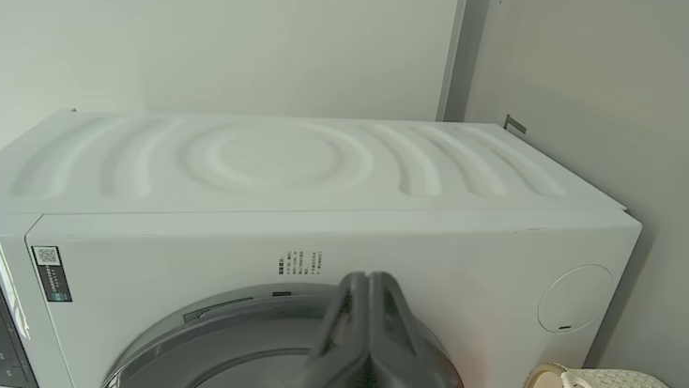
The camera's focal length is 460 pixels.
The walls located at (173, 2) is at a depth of 0.890 metres.
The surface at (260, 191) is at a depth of 0.556 metres.
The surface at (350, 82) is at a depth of 0.997 metres.
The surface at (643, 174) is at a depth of 0.605 metres.
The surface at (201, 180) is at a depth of 0.569 metres.
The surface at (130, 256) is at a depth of 0.442 metres.
